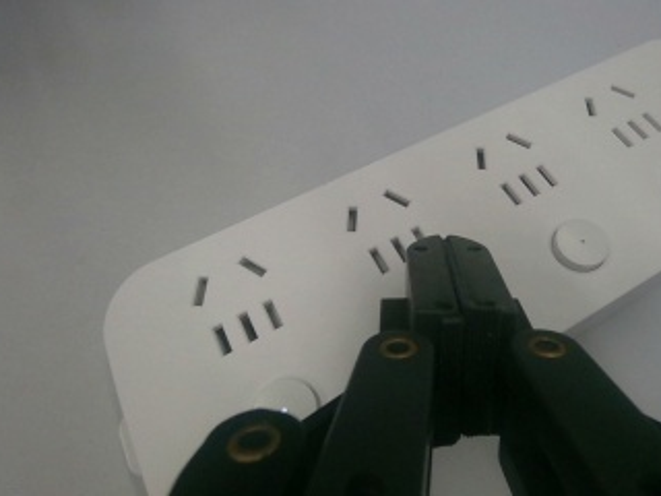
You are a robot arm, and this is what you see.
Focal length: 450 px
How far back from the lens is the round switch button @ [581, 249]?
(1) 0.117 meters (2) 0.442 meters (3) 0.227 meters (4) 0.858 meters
1
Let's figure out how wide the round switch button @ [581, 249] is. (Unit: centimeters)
1.4 centimeters.
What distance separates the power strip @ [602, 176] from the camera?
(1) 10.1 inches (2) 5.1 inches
2
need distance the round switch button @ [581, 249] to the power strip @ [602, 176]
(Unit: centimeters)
2.7 centimeters.
